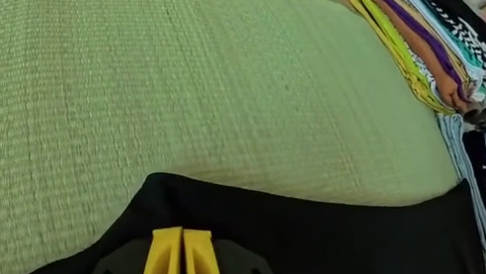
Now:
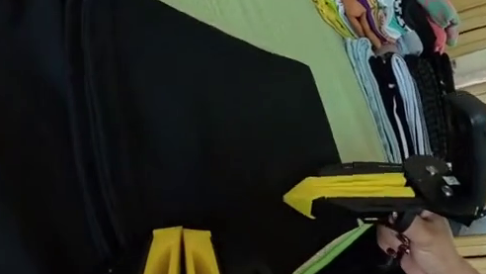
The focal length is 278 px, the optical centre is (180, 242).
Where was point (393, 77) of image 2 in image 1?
out of view
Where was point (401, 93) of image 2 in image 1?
out of view
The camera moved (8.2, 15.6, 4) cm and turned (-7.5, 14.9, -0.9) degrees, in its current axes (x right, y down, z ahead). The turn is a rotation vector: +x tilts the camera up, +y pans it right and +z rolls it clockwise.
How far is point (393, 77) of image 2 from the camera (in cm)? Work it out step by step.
Match in image 1: out of view, so can't triangulate
Depth: about 48.6 cm
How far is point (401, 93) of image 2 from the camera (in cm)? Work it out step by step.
Match in image 1: out of view, so can't triangulate
Depth: about 48.6 cm
